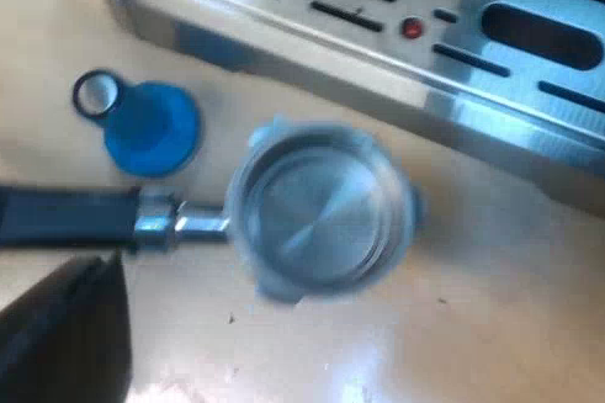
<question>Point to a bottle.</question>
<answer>not visible</answer>
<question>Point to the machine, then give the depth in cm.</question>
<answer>(451, 22), 33.9 cm</answer>
